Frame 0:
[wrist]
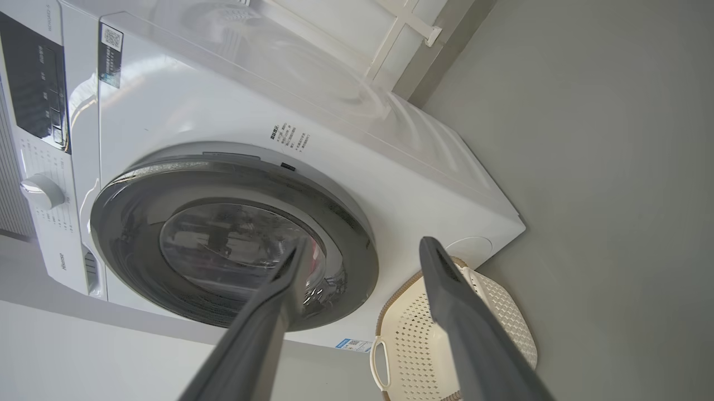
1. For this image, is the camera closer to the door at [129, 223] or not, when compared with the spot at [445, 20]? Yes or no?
yes
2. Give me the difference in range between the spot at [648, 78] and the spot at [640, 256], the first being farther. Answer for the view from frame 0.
~61 mm
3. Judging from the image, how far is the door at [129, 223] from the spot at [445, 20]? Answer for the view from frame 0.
~1190 mm
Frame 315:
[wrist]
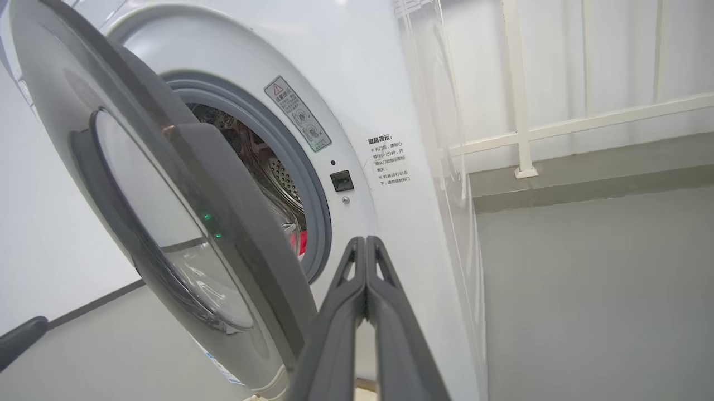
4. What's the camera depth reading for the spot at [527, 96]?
~972 mm
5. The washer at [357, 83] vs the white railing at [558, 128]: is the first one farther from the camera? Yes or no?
no
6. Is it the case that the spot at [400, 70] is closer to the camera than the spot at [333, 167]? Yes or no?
yes
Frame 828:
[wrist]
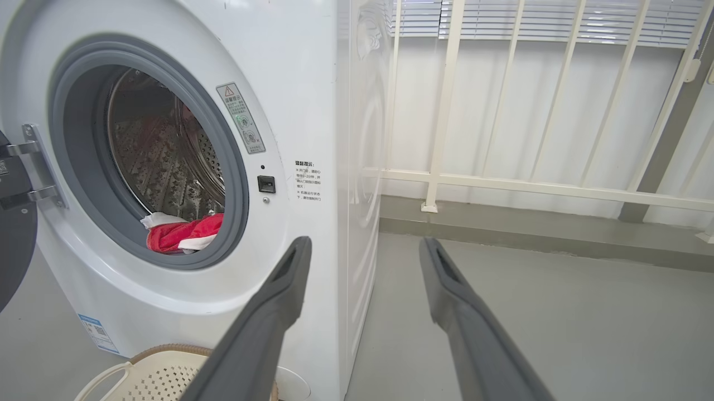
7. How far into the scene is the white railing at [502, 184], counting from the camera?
~1102 mm
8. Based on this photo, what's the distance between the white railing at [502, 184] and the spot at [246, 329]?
~1221 mm
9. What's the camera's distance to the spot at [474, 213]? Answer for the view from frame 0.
~481 mm
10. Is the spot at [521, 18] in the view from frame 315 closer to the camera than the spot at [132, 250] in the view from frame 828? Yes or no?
no
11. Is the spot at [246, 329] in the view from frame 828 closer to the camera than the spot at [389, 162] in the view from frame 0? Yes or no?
yes
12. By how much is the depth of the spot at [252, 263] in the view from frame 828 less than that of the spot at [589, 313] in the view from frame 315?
139 mm
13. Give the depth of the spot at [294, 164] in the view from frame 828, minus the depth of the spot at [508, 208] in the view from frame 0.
-205 mm
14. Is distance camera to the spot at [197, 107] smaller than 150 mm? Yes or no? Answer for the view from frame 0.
no
